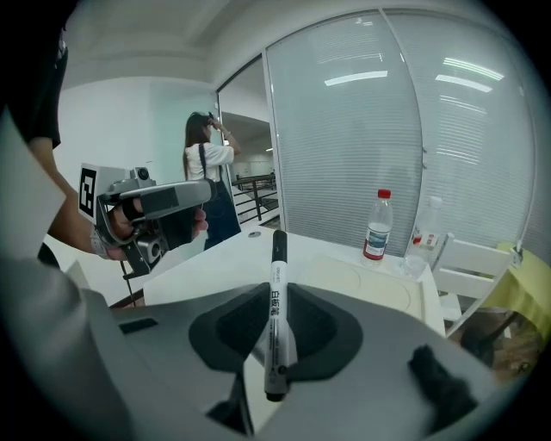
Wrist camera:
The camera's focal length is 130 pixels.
**Question:** how much further is the spot at pixel (x=312, y=231) than the spot at pixel (x=251, y=242) from the cam
**Answer:** 61.5 cm

**Question:** For the spot at pixel (x=246, y=102) and the spot at pixel (x=312, y=158), which is farther from the camera?
**Answer:** the spot at pixel (x=246, y=102)

**Question:** How much farther from the viewer is the spot at pixel (x=360, y=110) than the spot at pixel (x=292, y=279)?
**Answer:** 26.1 cm

**Question:** How far is the spot at pixel (x=312, y=158) from the spot at pixel (x=287, y=149)?
**Answer:** 25.2 cm

**Question:** How far off is the spot at pixel (x=287, y=149) from whoever took this picture?
**Answer:** 105.5 cm

